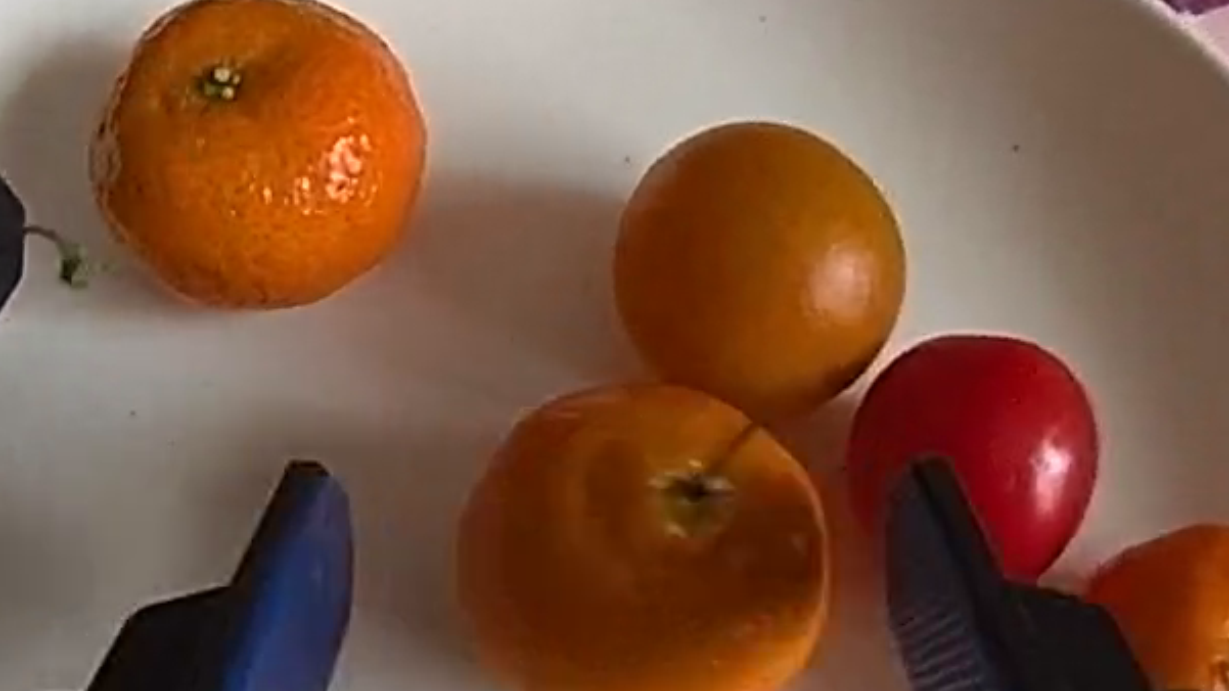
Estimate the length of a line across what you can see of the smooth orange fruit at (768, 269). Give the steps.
Actual span ~ 3.6 cm
Edges: (624, 207), (894, 324)
Apparent span = sqrt((894 - 624)**2 + (324 - 207)**2) = 294 px
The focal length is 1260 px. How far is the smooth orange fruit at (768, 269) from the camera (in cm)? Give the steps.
Depth = focal length * actual span / apparent span = 1260 * 3.6 / 294 = 15.4 cm
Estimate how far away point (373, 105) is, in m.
0.16
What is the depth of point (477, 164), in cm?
18.5
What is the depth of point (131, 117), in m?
0.15
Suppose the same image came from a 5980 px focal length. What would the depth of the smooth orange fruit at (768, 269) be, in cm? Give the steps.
Depth = focal length * actual span / apparent span = 5980 * 3.6 / 294 = 73.2 cm
